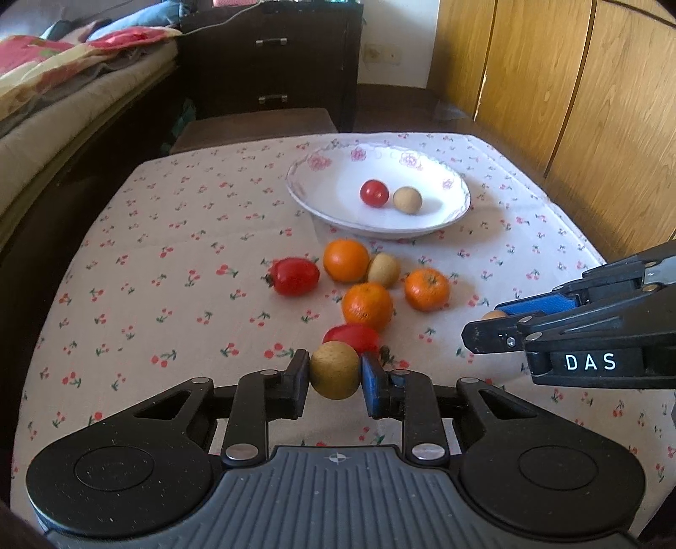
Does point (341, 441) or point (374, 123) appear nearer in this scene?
point (341, 441)

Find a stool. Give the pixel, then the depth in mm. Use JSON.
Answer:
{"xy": [253, 126], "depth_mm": 475}

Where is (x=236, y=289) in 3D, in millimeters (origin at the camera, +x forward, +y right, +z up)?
(233, -76, -2)

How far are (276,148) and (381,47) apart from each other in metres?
1.116

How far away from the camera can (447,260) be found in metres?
0.266

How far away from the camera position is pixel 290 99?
0.877 meters

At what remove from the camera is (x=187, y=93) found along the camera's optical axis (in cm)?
76.9

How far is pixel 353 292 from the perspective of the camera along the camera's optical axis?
20.4 cm

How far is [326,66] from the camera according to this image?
2.679 feet

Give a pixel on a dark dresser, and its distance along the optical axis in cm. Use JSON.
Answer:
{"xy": [270, 59], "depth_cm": 75.9}

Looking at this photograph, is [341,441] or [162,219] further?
[162,219]

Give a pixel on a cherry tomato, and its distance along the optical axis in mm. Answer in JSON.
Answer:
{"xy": [374, 193], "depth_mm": 291}

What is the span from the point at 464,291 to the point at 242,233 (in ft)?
0.655

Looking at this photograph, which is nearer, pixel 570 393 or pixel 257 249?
pixel 570 393

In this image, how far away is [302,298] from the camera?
23.1 cm

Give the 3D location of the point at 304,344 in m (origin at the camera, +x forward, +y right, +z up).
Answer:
(0.205, -0.021, -0.039)

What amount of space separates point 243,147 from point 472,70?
0.995 metres

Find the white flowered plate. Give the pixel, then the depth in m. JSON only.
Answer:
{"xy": [448, 181], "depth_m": 0.316}

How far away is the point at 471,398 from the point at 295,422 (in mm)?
115

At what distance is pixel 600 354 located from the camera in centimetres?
7.1

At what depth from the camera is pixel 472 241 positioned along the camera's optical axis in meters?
0.285

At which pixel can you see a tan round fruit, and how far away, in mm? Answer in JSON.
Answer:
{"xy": [336, 370], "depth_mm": 135}

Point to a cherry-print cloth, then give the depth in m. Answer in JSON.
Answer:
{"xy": [169, 253], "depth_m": 0.253}
